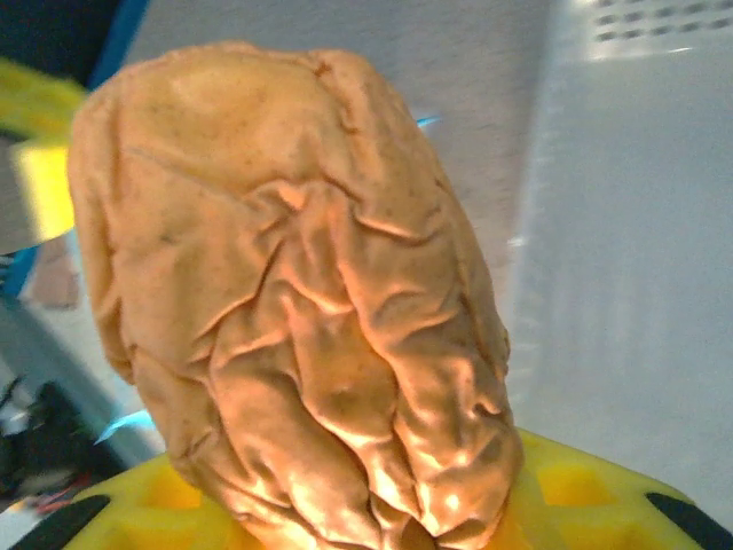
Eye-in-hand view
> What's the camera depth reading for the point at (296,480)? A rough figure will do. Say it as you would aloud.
sixty-two millimetres
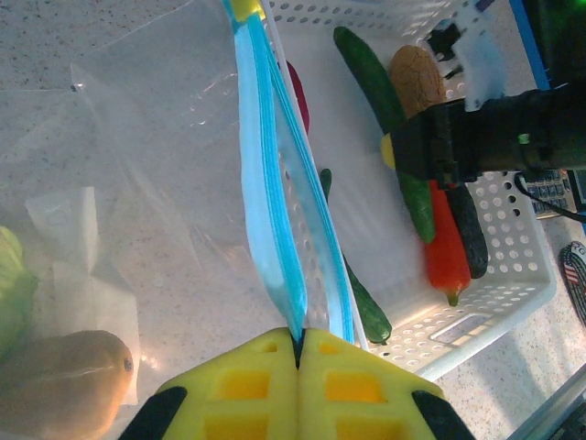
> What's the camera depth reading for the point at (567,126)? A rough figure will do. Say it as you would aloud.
two hundred eighteen millimetres
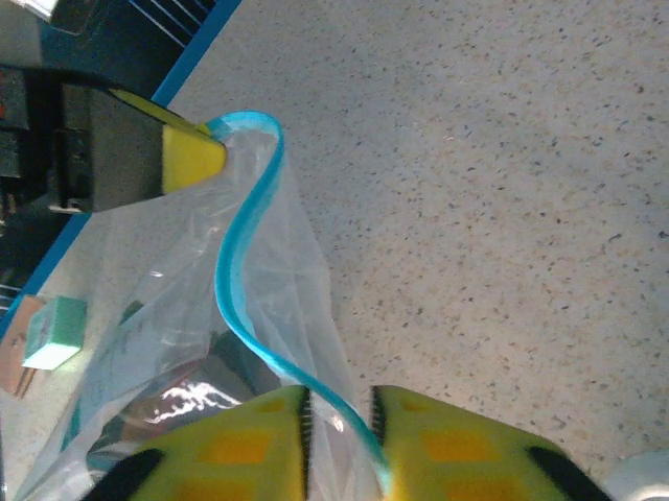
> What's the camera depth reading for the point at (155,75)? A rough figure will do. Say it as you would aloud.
five hundred fifty millimetres
